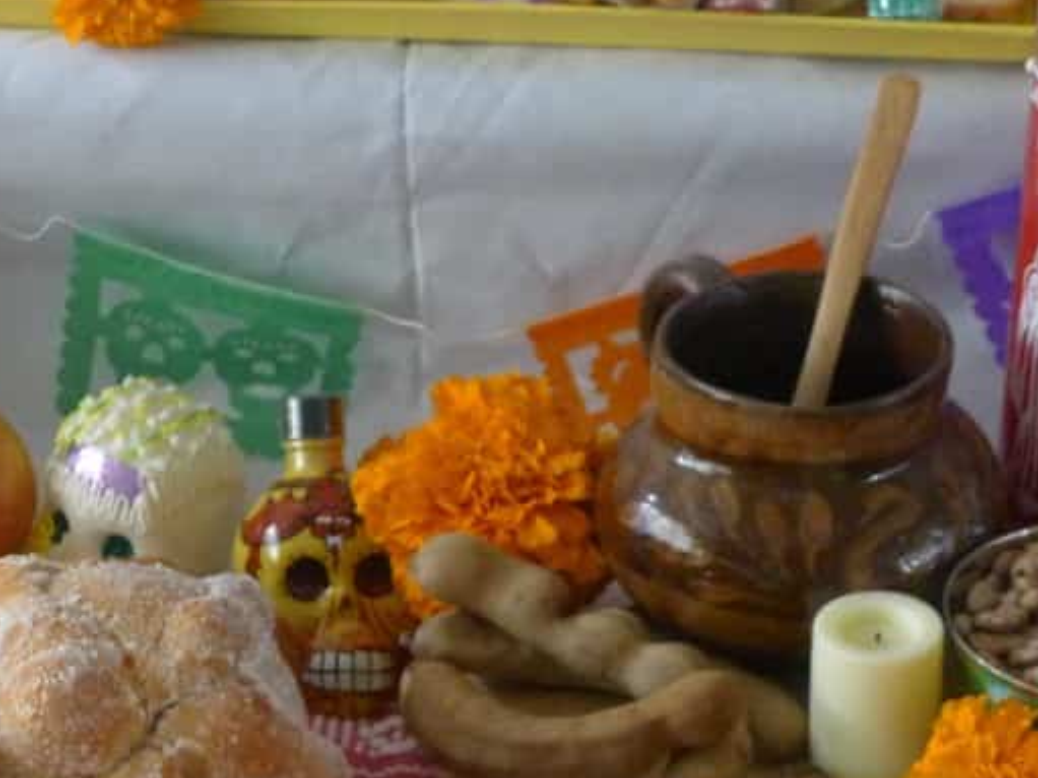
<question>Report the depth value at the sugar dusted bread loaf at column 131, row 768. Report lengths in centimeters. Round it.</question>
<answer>Approximately 117 centimeters.</answer>
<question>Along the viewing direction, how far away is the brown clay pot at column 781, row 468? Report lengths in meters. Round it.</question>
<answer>Maybe 1.27 meters.</answer>
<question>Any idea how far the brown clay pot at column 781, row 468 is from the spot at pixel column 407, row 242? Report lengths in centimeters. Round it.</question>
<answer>Around 36 centimeters.</answer>
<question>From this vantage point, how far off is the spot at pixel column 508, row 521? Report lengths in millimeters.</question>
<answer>1353 millimeters, roughly.</answer>
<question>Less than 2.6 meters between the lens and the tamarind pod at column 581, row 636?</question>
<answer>Yes</answer>
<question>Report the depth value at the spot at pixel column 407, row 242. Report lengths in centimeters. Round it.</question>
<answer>Looks like 158 centimeters.</answer>
